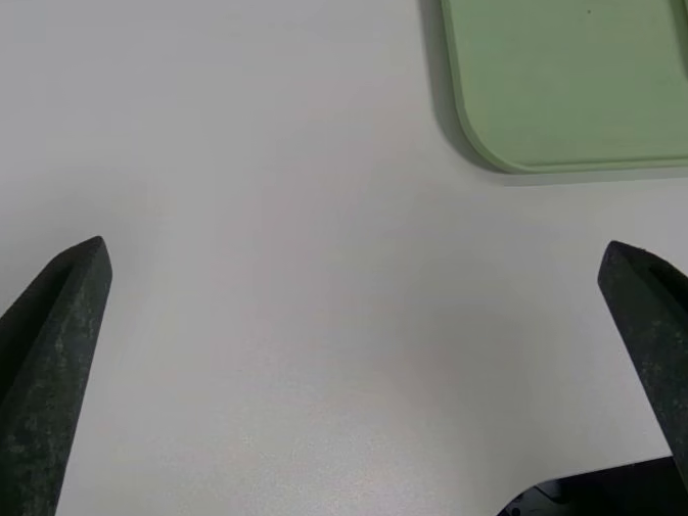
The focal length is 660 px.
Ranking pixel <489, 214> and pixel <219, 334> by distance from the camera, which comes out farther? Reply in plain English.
Between pixel <489, 214> and pixel <219, 334>, the greater distance from the camera belongs to pixel <489, 214>.

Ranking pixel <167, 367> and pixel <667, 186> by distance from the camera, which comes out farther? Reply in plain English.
Between pixel <167, 367> and pixel <667, 186>, the greater distance from the camera belongs to pixel <667, 186>.

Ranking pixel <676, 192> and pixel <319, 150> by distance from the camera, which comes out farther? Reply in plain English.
Between pixel <676, 192> and pixel <319, 150>, the greater distance from the camera belongs to pixel <676, 192>.

